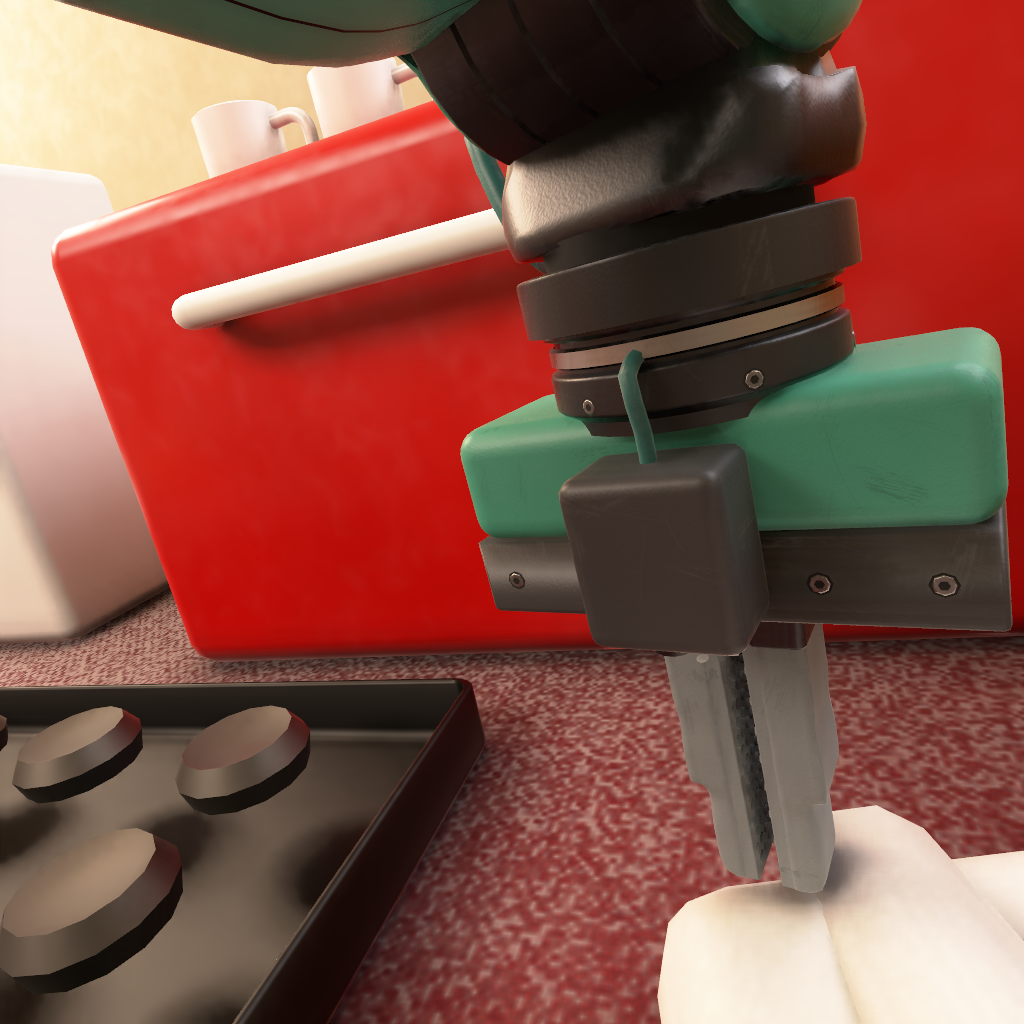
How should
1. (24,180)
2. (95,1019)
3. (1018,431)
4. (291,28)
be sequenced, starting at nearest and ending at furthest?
1. (291,28)
2. (95,1019)
3. (1018,431)
4. (24,180)

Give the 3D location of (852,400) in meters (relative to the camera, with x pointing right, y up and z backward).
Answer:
(0.059, 0.019, -0.123)

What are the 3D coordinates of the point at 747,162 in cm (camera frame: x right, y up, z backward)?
(3.8, 5.6, -11.5)

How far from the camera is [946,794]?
289mm

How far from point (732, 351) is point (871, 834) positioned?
0.486ft

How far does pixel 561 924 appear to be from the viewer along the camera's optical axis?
268 mm

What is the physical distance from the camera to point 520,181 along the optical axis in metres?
0.153

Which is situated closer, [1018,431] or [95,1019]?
[95,1019]

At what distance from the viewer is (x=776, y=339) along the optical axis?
0.420 ft

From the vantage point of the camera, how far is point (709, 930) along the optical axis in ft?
0.612

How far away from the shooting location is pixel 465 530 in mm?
449

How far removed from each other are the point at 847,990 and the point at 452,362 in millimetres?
339

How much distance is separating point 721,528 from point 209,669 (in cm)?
54.5

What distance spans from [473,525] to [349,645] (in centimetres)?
14.3

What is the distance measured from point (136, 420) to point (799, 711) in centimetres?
48.9

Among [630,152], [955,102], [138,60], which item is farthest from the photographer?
[138,60]

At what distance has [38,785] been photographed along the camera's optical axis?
34.7 cm

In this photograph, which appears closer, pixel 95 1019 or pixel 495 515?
pixel 495 515

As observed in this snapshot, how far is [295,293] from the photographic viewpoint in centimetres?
38.8

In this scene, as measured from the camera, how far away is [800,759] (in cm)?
16.9

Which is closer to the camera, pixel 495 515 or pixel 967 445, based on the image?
pixel 967 445

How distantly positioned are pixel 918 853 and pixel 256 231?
439 mm

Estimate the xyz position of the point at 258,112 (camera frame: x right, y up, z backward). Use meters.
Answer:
(-0.198, 0.312, -0.557)
